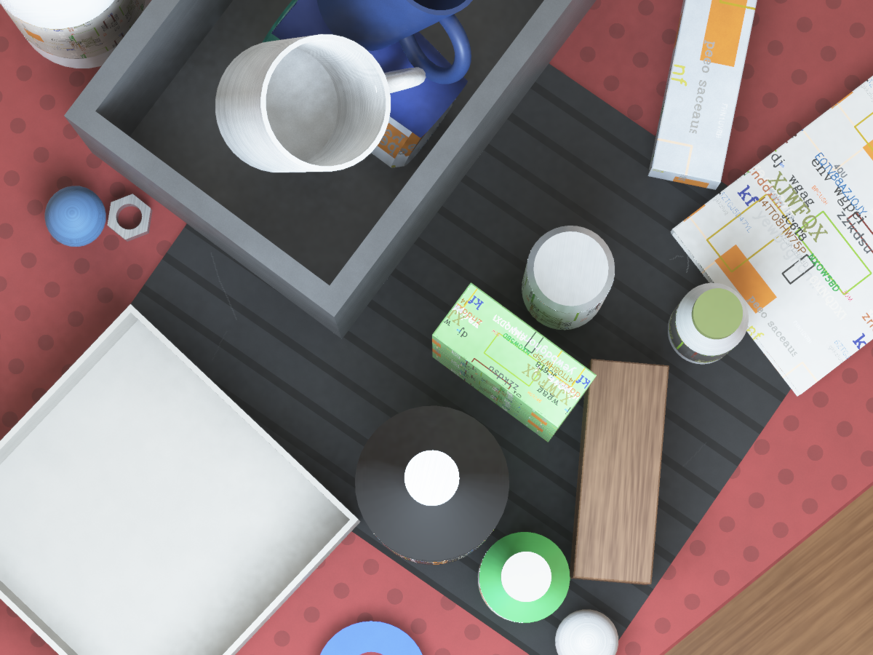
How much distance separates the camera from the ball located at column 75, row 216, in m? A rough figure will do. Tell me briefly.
It's 2.2 metres away.
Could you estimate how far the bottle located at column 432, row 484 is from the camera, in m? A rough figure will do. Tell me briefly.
1.9 metres.
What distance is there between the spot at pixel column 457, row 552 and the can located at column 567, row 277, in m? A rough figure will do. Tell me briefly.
Just about 0.2 metres.
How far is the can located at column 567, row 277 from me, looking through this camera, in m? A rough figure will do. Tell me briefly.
Looks like 2.1 metres.
